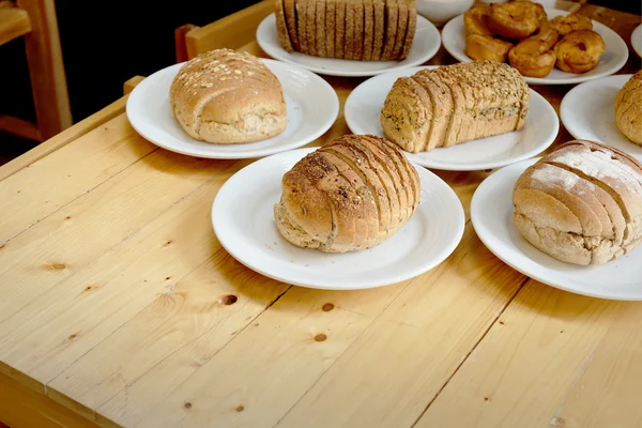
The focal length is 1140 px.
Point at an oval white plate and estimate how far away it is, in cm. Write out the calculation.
Position in the image: (317, 265)
Endpoints: (212, 220), (458, 244)
Span in pixels = sqrt((458 - 212)**2 + (244 - 220)**2) = 247 px
True span ~ 26.8 cm
Depth = focal length * true span / span in pixels = 1140 * 26.8 / 247 = 123.7 cm
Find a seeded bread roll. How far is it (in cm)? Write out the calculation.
Position in the image: (455, 105)
Endpoints: (380, 120), (529, 90)
Span in pixels = sqrt((529 - 380)**2 + (120 - 90)**2) = 152 px
True span ~ 18.7 cm
Depth = focal length * true span / span in pixels = 1140 * 18.7 / 152 = 140.2 cm
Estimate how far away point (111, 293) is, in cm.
117.6
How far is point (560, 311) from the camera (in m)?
1.188
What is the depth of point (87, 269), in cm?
120.6
